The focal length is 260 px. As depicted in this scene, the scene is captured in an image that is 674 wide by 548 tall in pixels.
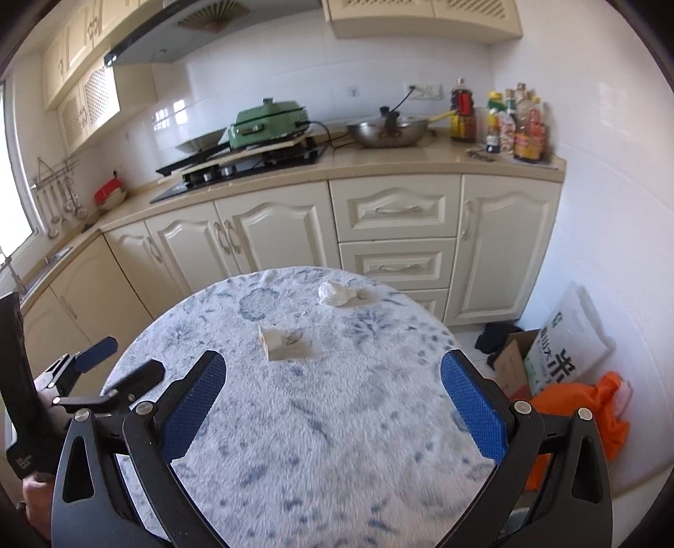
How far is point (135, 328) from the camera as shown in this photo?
1.20 metres

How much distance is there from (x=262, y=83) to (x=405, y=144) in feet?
2.60

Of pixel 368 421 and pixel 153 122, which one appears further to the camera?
pixel 153 122

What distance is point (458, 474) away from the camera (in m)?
0.17

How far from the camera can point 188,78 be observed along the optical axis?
954 millimetres

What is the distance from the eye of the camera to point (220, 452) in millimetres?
221

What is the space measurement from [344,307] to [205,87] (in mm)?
1402

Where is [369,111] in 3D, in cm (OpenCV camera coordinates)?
(18.1, -77.5, 103.4)

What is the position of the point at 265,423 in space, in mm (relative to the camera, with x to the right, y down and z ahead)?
(-72, 161, 249)

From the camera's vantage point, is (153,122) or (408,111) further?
(153,122)

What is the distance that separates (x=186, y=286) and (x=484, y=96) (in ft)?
5.61

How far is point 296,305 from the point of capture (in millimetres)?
396

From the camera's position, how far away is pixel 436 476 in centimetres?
17.5

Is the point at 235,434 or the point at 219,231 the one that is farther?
the point at 219,231

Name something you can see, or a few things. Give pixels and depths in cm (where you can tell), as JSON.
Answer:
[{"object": "wrapper", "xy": [283, 340], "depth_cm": 34.5}, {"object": "cream cabinets", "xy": [396, 236], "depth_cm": 81.4}, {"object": "orange bag", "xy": [609, 420]}, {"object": "steel wok", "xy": [390, 132], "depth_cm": 75.4}, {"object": "tissue", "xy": [335, 294], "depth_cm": 36.5}, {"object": "green cooker", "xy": [270, 120], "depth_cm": 71.5}]

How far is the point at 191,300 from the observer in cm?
44.6

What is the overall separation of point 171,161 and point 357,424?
66.57 inches

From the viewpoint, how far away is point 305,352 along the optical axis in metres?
0.32
